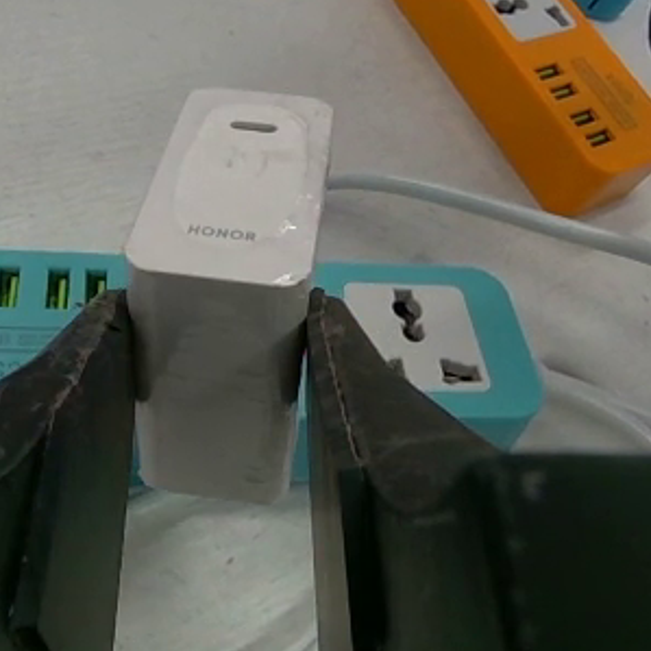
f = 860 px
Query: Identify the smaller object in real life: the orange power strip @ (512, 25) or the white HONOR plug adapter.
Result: white HONOR plug adapter
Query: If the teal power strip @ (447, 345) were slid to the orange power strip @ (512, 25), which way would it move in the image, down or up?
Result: up
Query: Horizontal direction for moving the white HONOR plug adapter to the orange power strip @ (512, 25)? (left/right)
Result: right
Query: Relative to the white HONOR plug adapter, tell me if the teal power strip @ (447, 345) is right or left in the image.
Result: right
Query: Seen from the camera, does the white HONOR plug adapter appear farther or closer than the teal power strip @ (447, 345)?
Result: closer
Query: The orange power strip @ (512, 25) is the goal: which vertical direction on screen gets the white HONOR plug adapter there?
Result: up
